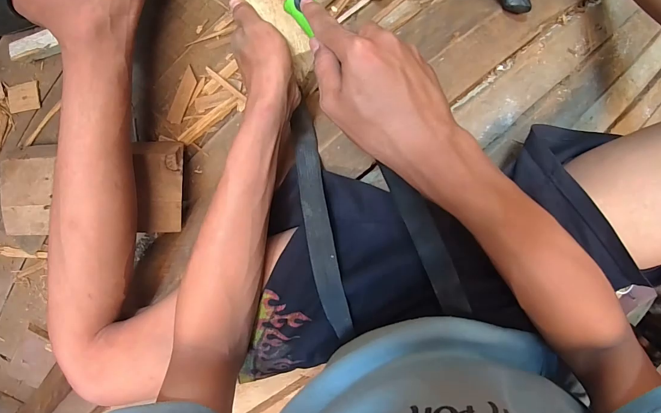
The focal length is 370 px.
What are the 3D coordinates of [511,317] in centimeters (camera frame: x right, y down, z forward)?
(16.0, 9.4, 28.6)

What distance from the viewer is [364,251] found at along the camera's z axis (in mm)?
354

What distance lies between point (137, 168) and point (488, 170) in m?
0.36

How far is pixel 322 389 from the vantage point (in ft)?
0.69

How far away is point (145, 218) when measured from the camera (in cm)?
41.5

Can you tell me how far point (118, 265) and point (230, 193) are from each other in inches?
5.63

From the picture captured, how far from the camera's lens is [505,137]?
0.46m

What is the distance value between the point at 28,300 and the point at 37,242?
136 mm

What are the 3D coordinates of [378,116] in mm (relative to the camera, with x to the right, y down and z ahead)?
(30, -57, 229)

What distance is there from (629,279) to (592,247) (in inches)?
2.08

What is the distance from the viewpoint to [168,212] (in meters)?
0.42

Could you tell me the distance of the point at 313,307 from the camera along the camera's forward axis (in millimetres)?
342

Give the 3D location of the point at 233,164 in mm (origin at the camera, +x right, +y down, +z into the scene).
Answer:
(-82, -36, 307)

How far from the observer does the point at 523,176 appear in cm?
32.8

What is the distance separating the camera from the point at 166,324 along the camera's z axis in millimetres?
338

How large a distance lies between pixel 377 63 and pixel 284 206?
0.673ft

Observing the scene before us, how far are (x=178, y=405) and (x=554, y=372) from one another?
334 millimetres

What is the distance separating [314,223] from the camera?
13.68 inches
